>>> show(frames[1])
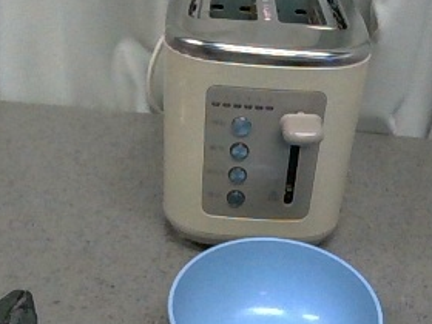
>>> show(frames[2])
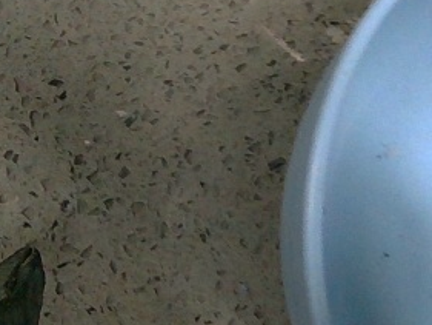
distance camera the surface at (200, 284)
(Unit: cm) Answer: Approximately 14.5 cm
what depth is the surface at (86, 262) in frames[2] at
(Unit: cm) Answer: Approximately 13.8 cm
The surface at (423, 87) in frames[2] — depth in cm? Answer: Approximately 15.7 cm
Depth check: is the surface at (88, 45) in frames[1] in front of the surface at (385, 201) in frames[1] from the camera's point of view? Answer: No
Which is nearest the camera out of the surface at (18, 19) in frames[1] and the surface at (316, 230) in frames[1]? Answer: The surface at (316, 230) in frames[1]
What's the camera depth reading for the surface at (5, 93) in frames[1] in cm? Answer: Approximately 75.4 cm
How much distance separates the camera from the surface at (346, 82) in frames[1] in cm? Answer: Approximately 43.7 cm
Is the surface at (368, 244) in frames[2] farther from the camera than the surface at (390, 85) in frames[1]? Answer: No
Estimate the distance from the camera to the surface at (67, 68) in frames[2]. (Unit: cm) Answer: Approximately 14.4 cm
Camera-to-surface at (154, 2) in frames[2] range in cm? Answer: Approximately 15.3 cm
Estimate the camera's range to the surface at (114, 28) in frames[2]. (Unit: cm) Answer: Approximately 14.9 cm
